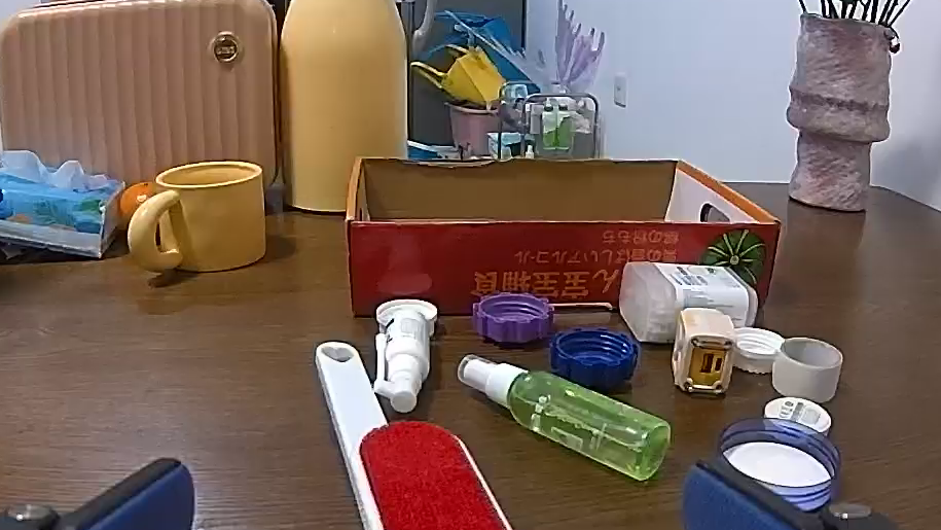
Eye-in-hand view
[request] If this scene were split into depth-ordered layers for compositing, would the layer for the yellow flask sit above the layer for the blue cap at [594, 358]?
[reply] No
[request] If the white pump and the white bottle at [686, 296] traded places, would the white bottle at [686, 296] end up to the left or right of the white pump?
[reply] Left
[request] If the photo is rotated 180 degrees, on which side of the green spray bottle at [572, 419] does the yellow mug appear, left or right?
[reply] Right
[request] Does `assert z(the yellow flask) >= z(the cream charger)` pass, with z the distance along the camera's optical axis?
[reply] Yes
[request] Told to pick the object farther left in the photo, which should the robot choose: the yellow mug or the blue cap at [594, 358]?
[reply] The yellow mug
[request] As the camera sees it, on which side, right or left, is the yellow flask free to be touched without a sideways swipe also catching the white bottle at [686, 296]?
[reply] Left
